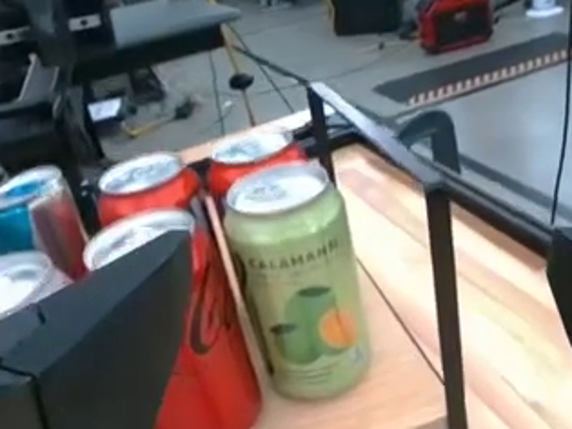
Which lies at a shorter distance from the camera: the red can located at 151,182 or the slim can located at 13,280? -> The slim can
The green can located at 287,233 width? -> About 5.9 centimeters
What's the distance to the green can located at 287,233 from the camera position? -> About 28.7 centimeters
What does the green can located at 287,233 measure lengthwise? -> About 12.9 centimeters
